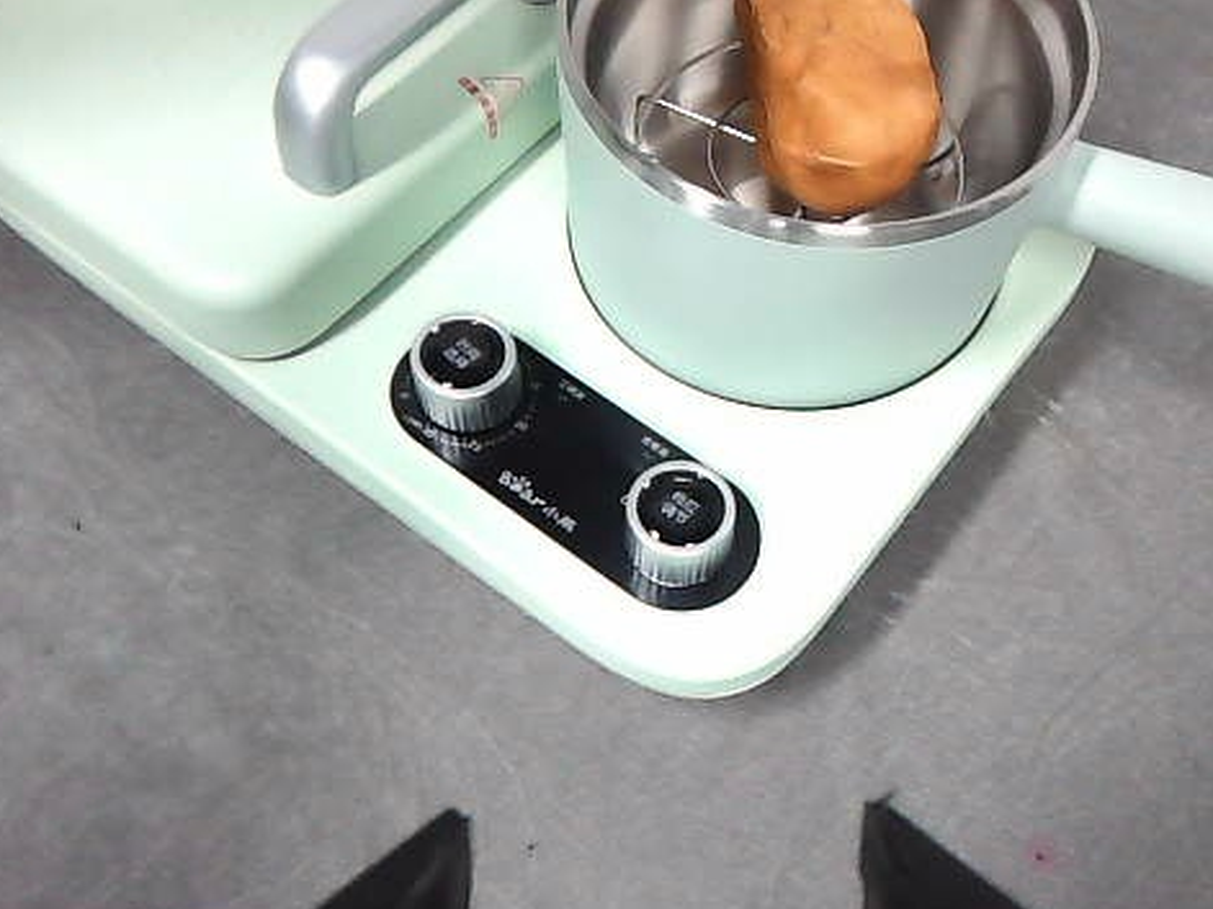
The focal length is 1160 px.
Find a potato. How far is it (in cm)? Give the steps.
Location: (840, 70)
Endpoints: (749, 92), (932, 62)
Span in the image = √((932 − 749)² + (92 − 62)²) = 185 px
Physical span ≈ 5.4 cm
Distance from the camera = focal length × physical span ÷ span in the image = 1160 × 5.4 ÷ 185 = 33.9 cm
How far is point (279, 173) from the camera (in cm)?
36.8
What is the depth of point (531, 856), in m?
0.37
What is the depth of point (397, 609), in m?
0.41
